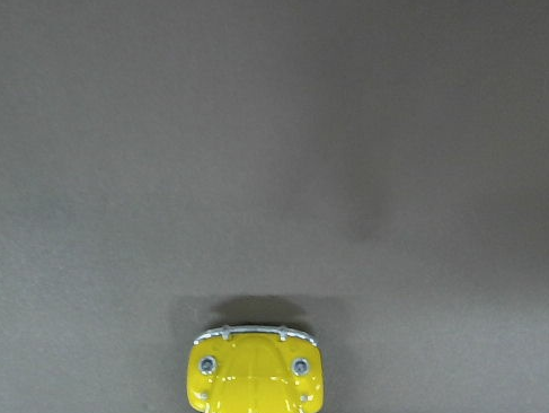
**Question:** What's the distance to the surface at (405,374) from the camera position in centimetres? Just the number.
**Answer:** 19.8

**Question:** Distance from camera: which is greater, the surface at (521,68) or the surface at (61,300)?
**Answer:** surface at (61,300)

**Question:** What depth does the camera see the surface at (404,359) at in centimetres? Just the number.
**Answer:** 19.4

**Question:** Compute the depth of the surface at (60,96) in camera coordinates. (in centimetres) Just the number.
**Answer:** 14.7

**Question:** camera to the surface at (506,335) distance pls
(in centimetres) Just the number.
**Answer:** 18.7

